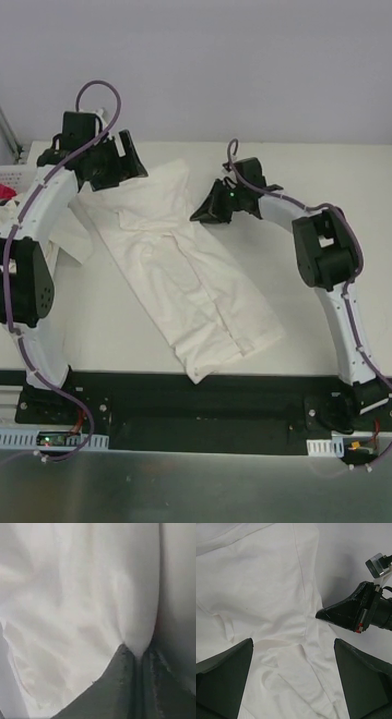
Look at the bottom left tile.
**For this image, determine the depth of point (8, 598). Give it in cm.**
About 22.4 cm.

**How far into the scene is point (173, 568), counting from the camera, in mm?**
117 mm, roughly.

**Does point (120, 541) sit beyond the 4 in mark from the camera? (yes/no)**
Yes

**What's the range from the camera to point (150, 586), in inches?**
Somewhere near 5.0 in.

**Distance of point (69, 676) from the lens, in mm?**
Somewhere near 204 mm.

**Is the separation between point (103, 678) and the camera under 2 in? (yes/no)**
No

